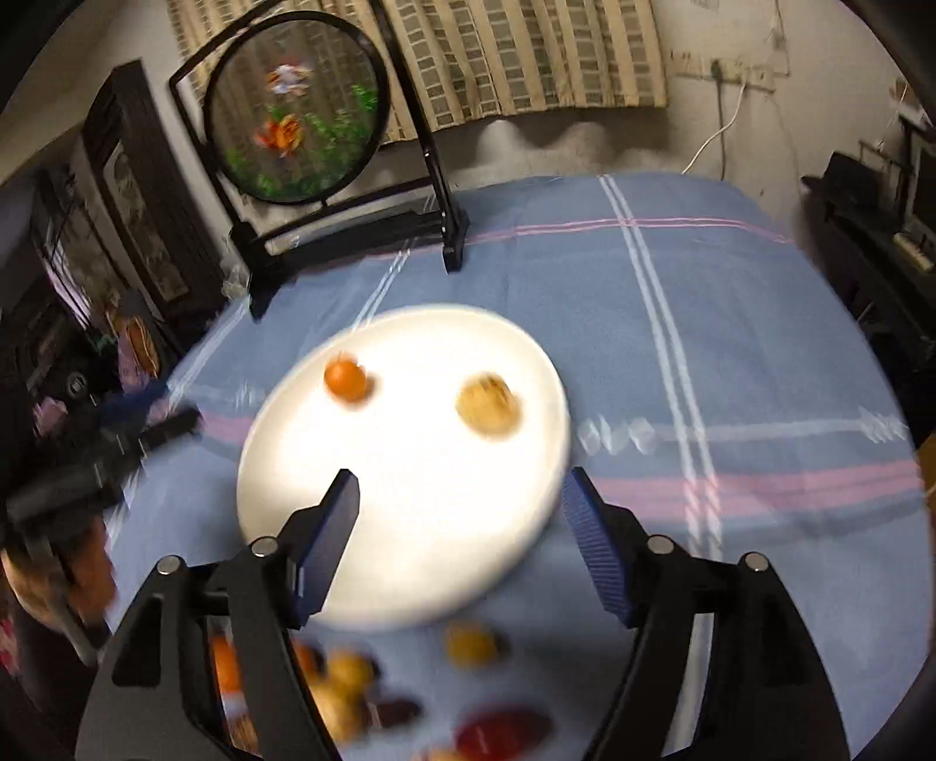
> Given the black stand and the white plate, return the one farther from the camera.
the black stand
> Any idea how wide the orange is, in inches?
~1.8in
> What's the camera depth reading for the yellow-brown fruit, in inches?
~8.6in
